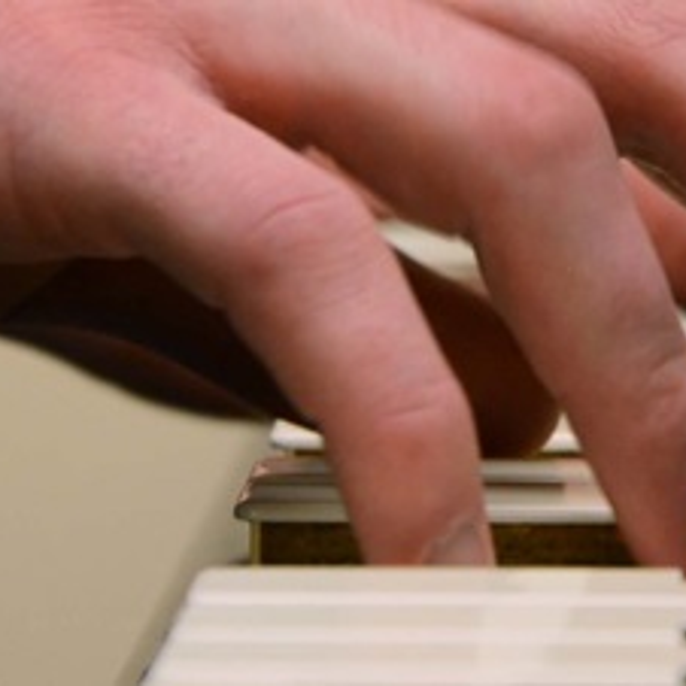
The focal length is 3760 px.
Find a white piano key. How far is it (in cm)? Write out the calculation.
Position in the image: (499, 484)
Opposite edges: (244, 493), (602, 493)
Size in the image = 602 − 244 = 358 px
True size ≈ 3.9 cm
Depth = focal length × true size / size in the image = 3760 × 3.9 / 358 = 41.0 cm
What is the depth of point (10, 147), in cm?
40.9
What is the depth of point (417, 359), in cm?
38.2
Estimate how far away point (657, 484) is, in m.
0.39
